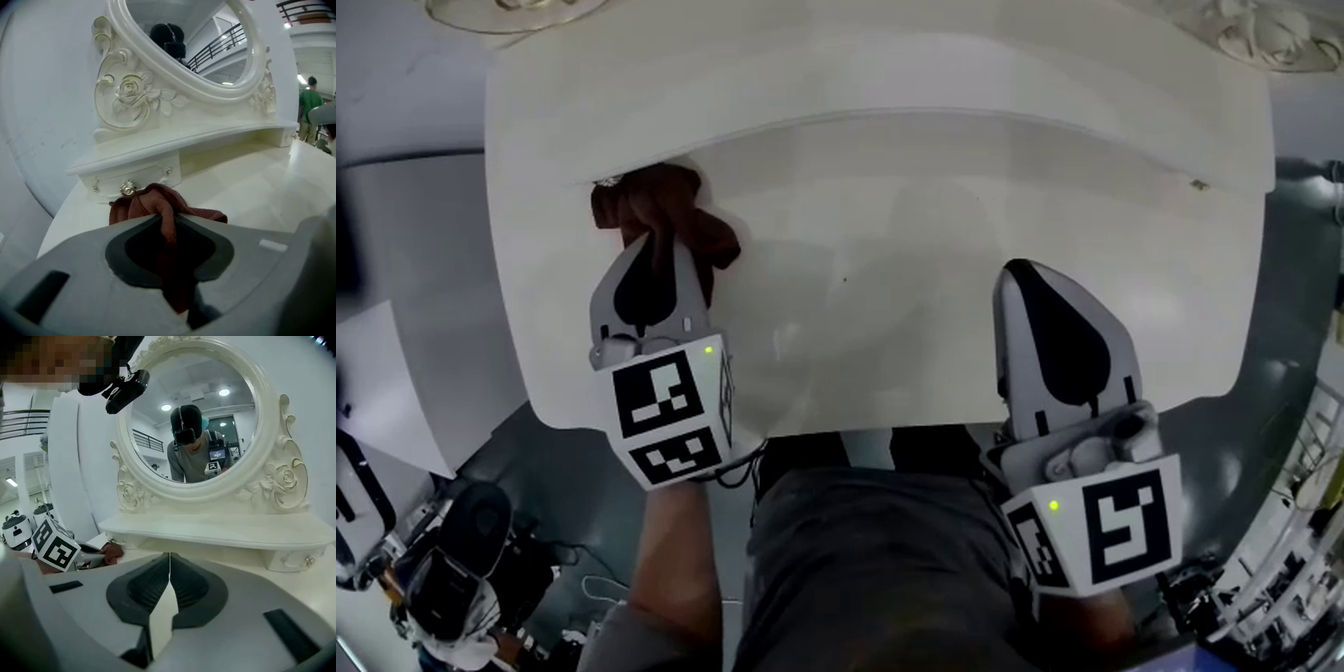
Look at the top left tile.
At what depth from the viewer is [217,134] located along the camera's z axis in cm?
14.6

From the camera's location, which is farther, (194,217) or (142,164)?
(142,164)

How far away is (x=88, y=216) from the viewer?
14.6 centimetres

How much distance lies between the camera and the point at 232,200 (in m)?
0.136

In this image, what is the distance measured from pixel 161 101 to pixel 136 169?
173 millimetres

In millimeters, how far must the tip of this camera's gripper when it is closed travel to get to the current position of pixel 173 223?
17

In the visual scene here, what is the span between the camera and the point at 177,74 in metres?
0.168

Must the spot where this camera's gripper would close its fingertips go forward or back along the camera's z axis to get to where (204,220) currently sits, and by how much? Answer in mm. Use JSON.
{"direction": "back", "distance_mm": 24}

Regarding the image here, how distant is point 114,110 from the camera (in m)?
0.187

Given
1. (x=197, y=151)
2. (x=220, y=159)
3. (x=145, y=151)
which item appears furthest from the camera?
(x=197, y=151)

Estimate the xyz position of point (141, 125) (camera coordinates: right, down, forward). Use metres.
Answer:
(-0.062, -0.100, 0.218)

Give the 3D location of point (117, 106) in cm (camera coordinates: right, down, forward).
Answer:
(-11.1, -13.4, 18.2)

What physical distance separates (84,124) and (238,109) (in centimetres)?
46.3

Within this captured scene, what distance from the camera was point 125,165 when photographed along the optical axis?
0.424 feet

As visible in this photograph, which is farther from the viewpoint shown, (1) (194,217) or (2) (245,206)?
(2) (245,206)

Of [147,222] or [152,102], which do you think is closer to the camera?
[147,222]

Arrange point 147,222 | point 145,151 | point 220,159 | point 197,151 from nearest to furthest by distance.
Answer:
point 147,222 < point 145,151 < point 220,159 < point 197,151

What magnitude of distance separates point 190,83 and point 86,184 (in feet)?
0.965

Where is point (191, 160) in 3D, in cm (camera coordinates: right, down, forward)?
(6.3, -2.0, 25.5)

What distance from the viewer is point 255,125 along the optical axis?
0.549 ft

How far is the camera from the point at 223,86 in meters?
0.201

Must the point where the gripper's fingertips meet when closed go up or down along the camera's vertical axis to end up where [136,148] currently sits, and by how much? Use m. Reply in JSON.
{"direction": "up", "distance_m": 0.076}

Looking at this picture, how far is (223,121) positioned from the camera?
0.260 meters

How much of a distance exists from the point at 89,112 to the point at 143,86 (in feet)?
0.517

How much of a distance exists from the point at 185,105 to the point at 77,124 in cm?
29.6

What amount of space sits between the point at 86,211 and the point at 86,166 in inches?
4.47

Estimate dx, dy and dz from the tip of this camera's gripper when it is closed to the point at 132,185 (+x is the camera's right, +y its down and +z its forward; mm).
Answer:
(-59, -25, 29)
